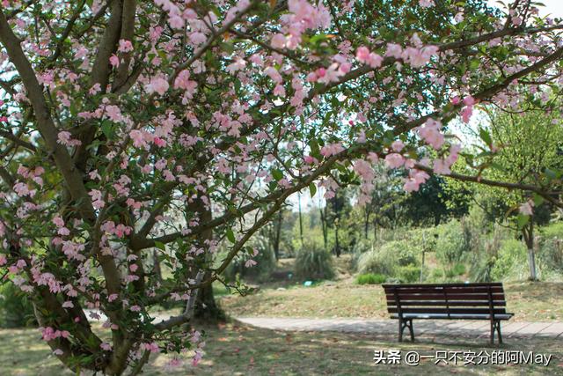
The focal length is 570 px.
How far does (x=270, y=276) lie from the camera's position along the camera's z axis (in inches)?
666

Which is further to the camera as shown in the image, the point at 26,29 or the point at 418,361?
the point at 418,361

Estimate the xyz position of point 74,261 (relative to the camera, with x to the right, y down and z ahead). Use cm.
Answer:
(-121, 43, 332)

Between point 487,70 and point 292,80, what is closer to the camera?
point 292,80

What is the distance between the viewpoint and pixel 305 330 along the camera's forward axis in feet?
27.2

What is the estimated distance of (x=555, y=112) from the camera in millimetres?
4574

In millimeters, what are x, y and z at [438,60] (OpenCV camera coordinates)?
(1127, -915, 4059)

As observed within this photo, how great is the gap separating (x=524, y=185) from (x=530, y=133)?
983 centimetres

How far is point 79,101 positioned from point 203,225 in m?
1.38

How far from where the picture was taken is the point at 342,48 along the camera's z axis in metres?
3.34

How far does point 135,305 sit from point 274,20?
1.72 m

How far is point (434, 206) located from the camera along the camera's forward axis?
1128 inches

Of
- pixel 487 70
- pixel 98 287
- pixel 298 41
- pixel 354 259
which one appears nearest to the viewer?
pixel 298 41

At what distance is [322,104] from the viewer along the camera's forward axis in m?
4.57

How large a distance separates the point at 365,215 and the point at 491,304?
1746 centimetres

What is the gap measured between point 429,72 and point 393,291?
11.1 ft

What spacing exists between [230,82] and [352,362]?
342 centimetres

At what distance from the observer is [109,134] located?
7.95 feet

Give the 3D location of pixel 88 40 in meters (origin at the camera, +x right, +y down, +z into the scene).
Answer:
(-1.52, -1.15, 4.44)

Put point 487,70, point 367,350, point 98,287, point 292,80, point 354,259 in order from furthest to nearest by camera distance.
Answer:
point 354,259, point 367,350, point 487,70, point 98,287, point 292,80

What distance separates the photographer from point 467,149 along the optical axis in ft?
41.9

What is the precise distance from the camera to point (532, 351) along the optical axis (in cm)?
574

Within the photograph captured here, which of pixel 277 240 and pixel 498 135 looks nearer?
pixel 498 135
